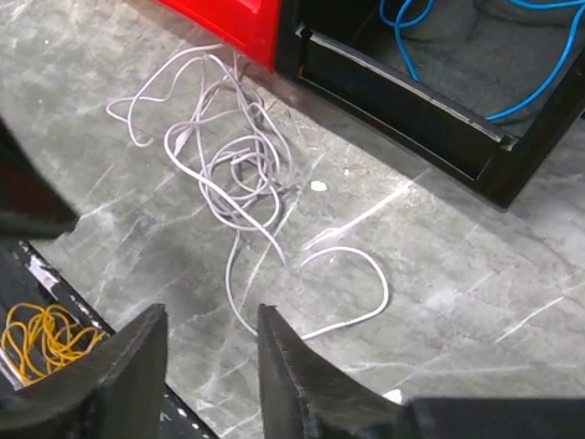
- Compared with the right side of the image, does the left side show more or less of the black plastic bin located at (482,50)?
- less
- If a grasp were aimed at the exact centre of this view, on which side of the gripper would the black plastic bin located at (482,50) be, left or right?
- right
